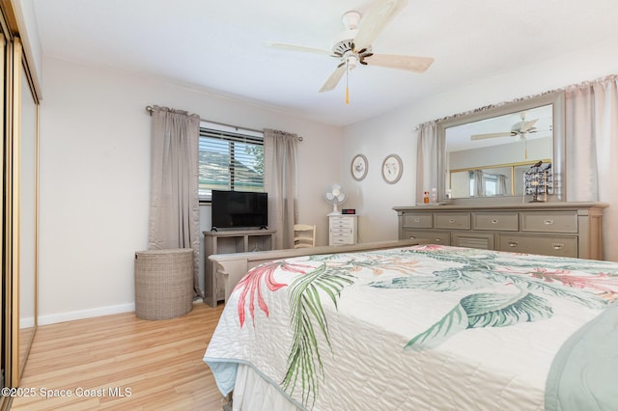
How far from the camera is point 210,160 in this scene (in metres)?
3.89

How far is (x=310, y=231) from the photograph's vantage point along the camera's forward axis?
14.8ft

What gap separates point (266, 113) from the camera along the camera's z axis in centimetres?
437

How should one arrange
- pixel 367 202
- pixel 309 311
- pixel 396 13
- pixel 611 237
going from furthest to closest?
1. pixel 367 202
2. pixel 611 237
3. pixel 396 13
4. pixel 309 311

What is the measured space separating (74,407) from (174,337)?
917 mm

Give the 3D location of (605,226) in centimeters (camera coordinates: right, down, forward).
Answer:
(258, 18, 263)

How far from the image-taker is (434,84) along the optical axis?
3533 mm

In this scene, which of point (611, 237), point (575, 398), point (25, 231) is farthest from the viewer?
point (611, 237)

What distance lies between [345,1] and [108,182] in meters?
2.82

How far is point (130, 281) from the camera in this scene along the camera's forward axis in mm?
3225

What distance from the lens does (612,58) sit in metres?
2.62

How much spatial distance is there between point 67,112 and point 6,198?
173 cm

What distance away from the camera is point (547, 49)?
2.78 metres

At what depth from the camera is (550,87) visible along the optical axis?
2.95 metres

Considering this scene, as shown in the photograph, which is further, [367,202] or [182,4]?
[367,202]

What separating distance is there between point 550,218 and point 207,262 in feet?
11.5

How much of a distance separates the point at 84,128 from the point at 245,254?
250 centimetres

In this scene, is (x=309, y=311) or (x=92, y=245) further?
(x=92, y=245)

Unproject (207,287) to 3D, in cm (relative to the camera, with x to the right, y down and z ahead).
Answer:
(-116, 94, 345)

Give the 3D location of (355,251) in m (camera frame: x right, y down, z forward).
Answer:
(0.35, 0.34, 2.26)

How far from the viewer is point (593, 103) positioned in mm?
2695

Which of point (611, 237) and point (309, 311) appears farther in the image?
point (611, 237)

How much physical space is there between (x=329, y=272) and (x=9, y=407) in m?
1.82
